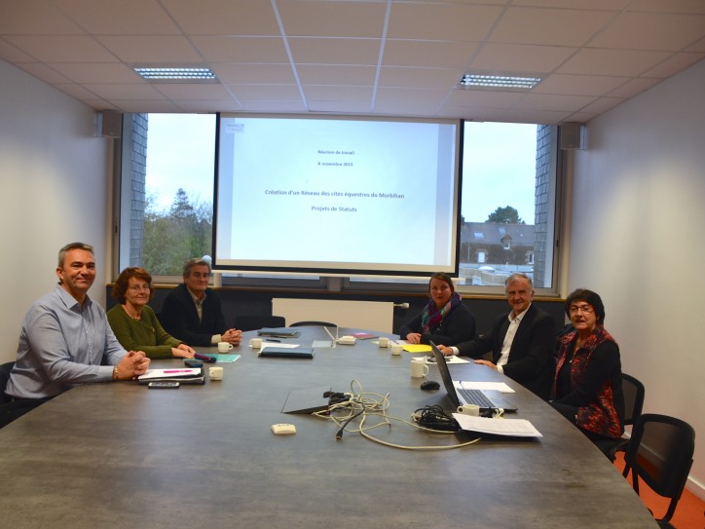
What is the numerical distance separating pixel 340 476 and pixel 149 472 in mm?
554

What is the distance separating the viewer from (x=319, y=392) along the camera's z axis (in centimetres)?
251

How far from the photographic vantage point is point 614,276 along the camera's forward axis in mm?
5093

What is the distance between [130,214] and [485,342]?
4.30 m

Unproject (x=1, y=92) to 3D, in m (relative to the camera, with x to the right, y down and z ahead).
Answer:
(-2.67, -1.31, 4.25)

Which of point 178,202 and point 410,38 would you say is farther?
point 178,202

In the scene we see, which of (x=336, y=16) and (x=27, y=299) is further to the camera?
(x=27, y=299)

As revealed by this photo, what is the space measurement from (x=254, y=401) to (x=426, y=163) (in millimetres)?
4066

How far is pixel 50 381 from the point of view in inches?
104

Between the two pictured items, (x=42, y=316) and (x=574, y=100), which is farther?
(x=574, y=100)

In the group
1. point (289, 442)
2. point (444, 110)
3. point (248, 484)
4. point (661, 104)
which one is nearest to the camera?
point (248, 484)

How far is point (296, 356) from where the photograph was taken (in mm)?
3427

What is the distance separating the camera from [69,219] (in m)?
5.35

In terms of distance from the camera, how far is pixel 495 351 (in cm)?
412

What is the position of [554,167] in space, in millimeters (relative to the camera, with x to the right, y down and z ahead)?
(2239, -1080, 6345)

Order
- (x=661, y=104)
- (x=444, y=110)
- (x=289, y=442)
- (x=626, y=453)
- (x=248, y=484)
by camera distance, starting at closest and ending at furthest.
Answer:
(x=248, y=484)
(x=289, y=442)
(x=626, y=453)
(x=661, y=104)
(x=444, y=110)

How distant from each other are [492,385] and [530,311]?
1.09m

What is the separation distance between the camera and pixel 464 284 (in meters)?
6.44

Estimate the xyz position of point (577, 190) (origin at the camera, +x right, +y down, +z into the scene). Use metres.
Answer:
(2.38, -0.78, 6.05)

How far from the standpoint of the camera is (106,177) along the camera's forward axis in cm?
616

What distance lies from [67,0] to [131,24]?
43 centimetres

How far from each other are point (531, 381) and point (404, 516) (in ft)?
8.20

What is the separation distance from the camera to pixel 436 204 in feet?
19.6
